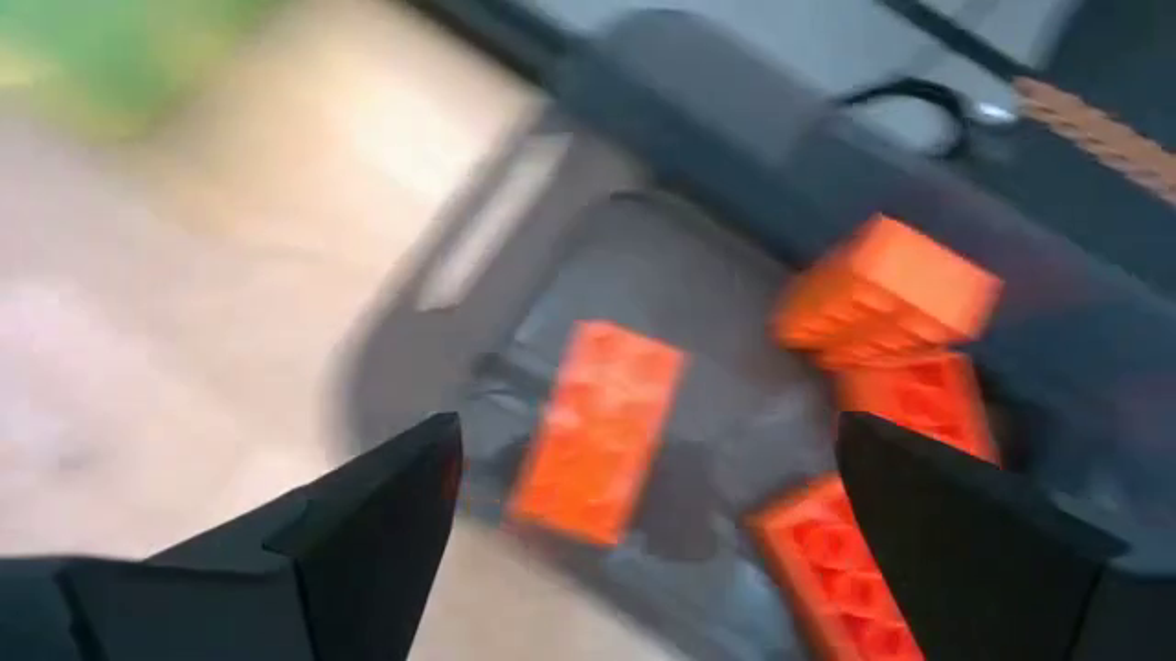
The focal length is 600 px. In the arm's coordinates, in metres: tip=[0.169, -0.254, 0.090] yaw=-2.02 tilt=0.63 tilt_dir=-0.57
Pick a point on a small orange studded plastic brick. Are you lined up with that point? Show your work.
Small orange studded plastic brick: pixel (581, 480)
Spot straight below the gripper: (623, 448)
Offset right in the picture ≈ -0.010 m
Offset up in the picture ≈ -0.007 m
Picture right, in the arm's axes = (cos(yaw), sin(yaw)) = (cos(-2.02), sin(-2.02)) = (-0.434, -0.901)
Picture up, in the arm's axes = (-sin(yaw), cos(yaw)) = (0.901, -0.434)
Move = offset right × picture right + offset up × picture up = -0.010 × (-0.434, -0.901) + (-0.007) × (0.901, -0.434) = (-0.002, 0.012) m
New position = tip + move = (0.169, -0.254) + (-0.002, 0.012) = (0.167, -0.242) m
Length of the move = √((-0.002)² + 0.012²) = 0.012 m
Lined up (within 0.02 m)? 0.012 < 0.02, so yes
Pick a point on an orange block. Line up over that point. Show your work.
Orange block: pixel (892, 296)
Spot straight below the gripper: (623, 448)
Offset right in the picture ≈ 0.070 m
Offset up in the picture ≈ 0.039 m
Picture right, in the arm's axes = (cos(yaw), sin(yaw)) = (cos(-2.02), sin(-2.02)) = (-0.434, -0.901)
Picture up, in the arm's axes = (-sin(yaw), cos(yaw)) = (0.901, -0.434)
Move = offset right × picture right + offset up × picture up = 0.070 × (-0.434, -0.901) + 0.039 × (0.901, -0.434) = (0.005, -0.080) m
New position = tip + move = (0.169, -0.254) + (0.005, -0.080) = (0.174, -0.334) m
Length of the move = √(0.005² + (-0.080)²) = 0.080 m
Lined up to begin with (within 0.02 m)? 0.080 ≥ 0.02, so no
